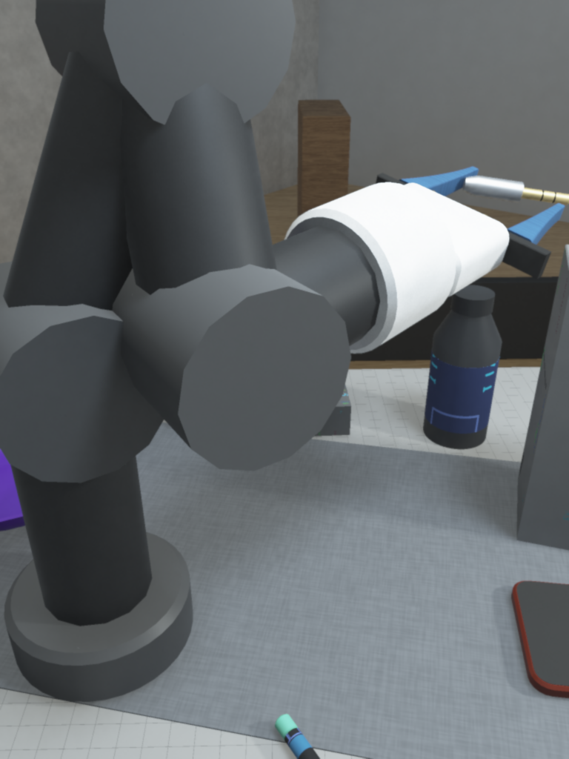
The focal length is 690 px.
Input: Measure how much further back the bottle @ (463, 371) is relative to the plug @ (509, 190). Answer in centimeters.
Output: around 8.9 cm
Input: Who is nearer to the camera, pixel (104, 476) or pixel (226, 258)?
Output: pixel (226, 258)
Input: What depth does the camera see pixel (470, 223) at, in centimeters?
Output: around 35.4 cm
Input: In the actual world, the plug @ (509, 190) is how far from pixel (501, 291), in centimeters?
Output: around 171.2 cm
